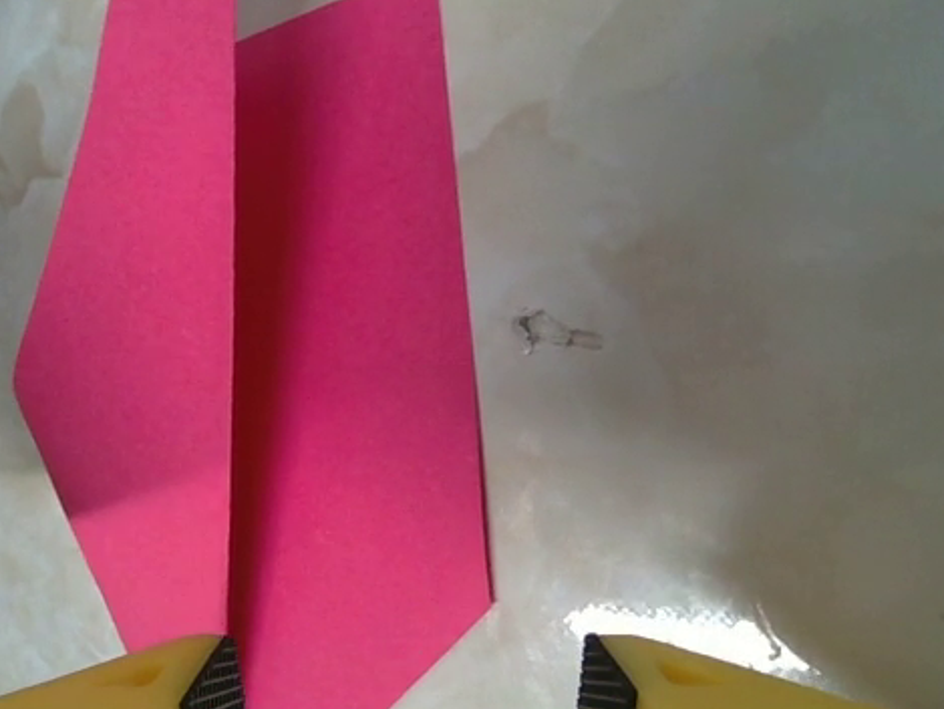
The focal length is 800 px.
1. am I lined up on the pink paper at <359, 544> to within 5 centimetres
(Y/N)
Y.
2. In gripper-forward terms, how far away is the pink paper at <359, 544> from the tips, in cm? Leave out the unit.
5
